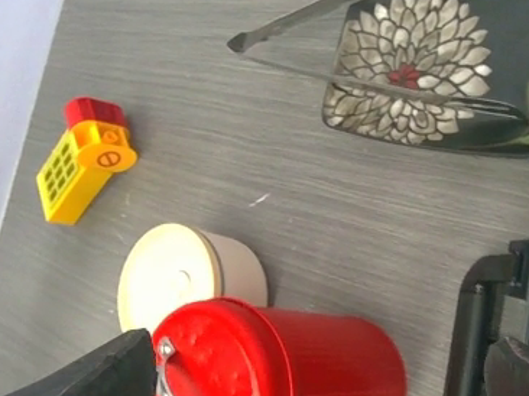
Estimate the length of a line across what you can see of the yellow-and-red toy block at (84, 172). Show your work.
Actual size ≈ 14.6 cm
Edges: (63, 222), (113, 104)
Apparent size = √((113 - 63)² + (222 - 104)²) = 128 px
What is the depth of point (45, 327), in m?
0.73
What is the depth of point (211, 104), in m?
0.61
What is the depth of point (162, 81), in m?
0.66
